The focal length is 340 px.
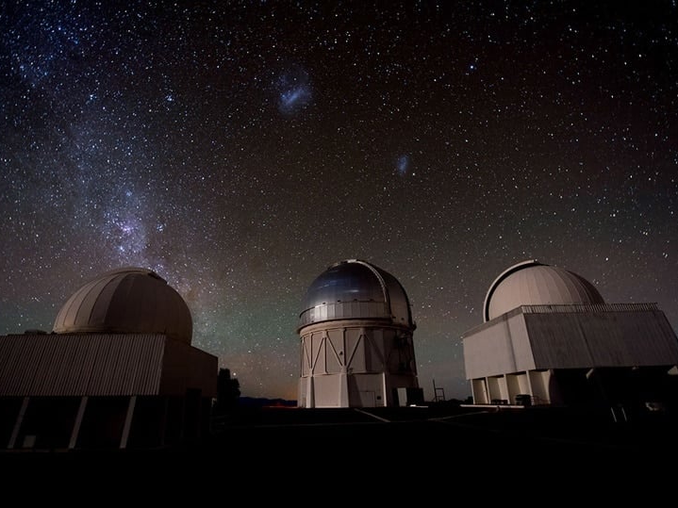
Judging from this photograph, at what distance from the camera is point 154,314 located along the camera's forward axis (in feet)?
50.6

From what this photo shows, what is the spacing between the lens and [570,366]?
748 inches

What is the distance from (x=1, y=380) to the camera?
1141cm

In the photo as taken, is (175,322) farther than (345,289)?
No

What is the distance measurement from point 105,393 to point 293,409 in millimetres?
15649

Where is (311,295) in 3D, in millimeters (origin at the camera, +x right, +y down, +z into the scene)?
(-2645, 3962, 32076)

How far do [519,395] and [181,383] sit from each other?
709 inches

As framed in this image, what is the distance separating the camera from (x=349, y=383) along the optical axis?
27250 mm

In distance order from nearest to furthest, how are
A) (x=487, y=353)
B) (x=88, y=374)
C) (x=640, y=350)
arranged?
1. (x=88, y=374)
2. (x=640, y=350)
3. (x=487, y=353)

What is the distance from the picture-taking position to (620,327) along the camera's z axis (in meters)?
19.8

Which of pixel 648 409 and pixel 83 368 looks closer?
pixel 83 368

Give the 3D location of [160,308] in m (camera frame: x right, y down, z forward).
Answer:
(-8.52, 2.62, 15.80)

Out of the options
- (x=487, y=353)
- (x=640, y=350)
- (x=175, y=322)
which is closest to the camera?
(x=175, y=322)

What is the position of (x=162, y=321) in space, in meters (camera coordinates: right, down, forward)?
(-8.36, 3.22, 15.68)

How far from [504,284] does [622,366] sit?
30.7 ft

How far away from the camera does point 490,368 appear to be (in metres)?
23.5

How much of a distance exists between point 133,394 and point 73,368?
262 cm

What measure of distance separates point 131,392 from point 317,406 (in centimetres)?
1920

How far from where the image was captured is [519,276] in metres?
26.0

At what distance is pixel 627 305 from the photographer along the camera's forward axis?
66.7 ft

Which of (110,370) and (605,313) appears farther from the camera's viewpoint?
(605,313)

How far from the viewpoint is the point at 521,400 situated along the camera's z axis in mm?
19316

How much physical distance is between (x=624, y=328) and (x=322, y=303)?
20.8m
